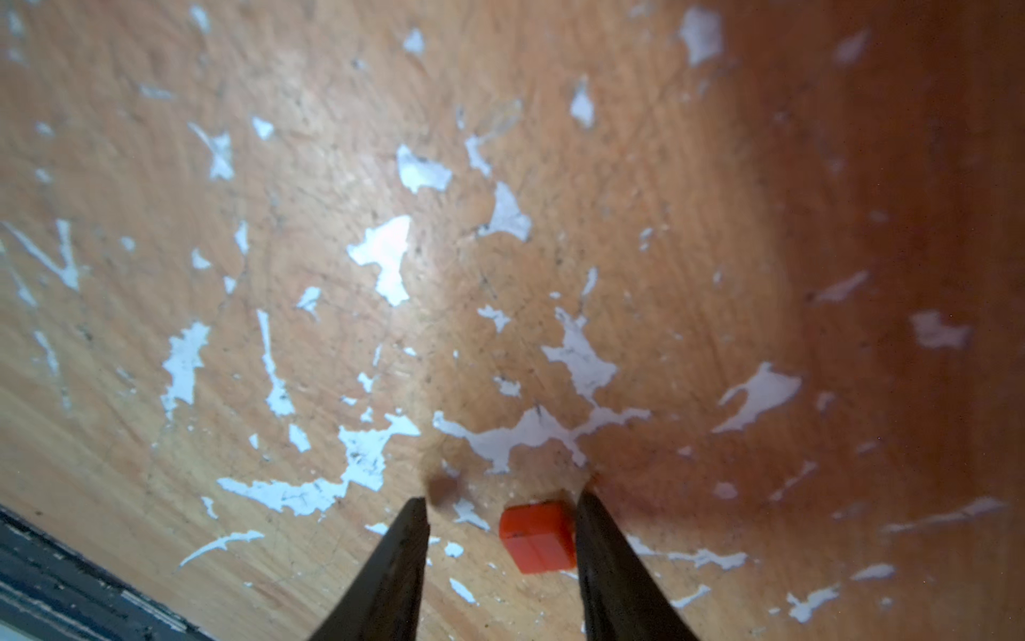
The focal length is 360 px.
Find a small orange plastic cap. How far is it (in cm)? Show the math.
Position in the image: (535, 528)
Edges: (533, 504), (541, 572)
Size in the image = sqrt((541 - 533)**2 + (572 - 504)**2) = 68 px
True size ~ 1.9 cm
Distance from the camera = focal length * true size / size in the image = 360 * 1.9 / 68 = 10.1 cm
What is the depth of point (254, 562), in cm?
12.9
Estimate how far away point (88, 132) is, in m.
0.064
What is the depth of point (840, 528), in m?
0.089
